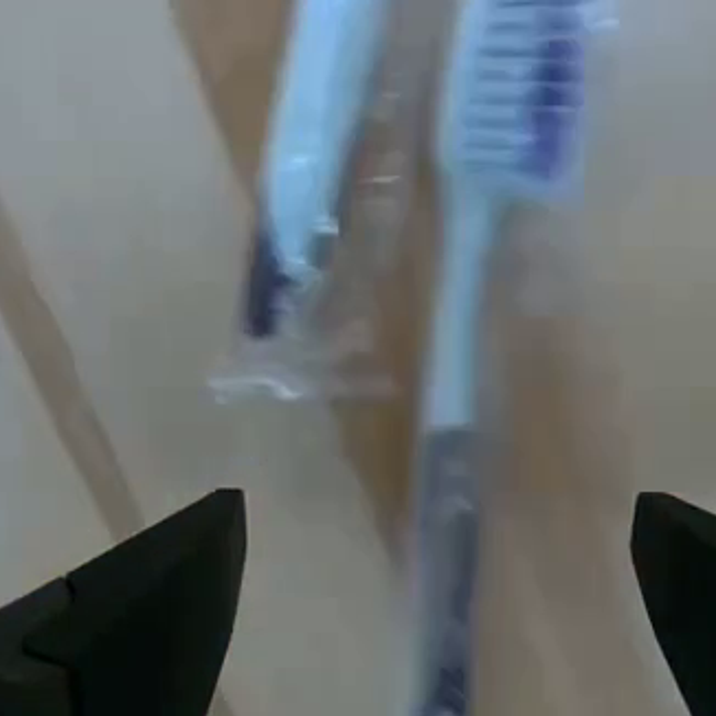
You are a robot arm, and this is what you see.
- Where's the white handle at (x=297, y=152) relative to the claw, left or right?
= left
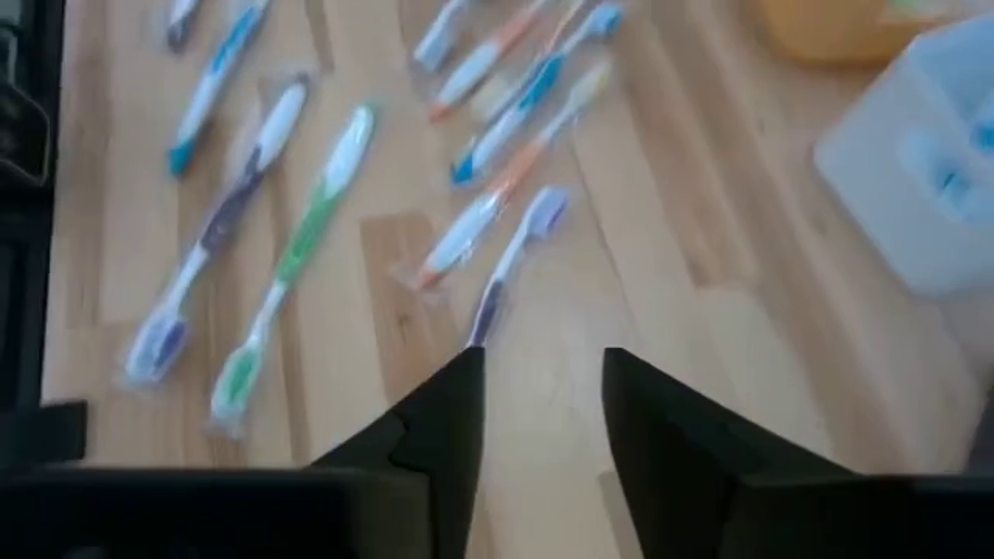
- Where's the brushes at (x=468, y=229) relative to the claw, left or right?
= left
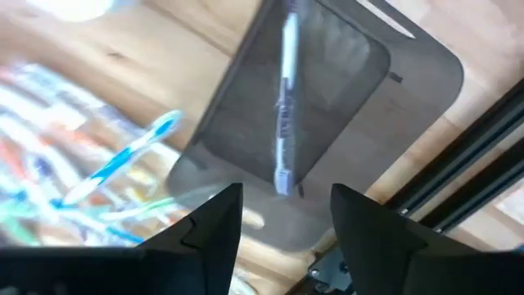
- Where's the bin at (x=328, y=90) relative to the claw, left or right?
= right
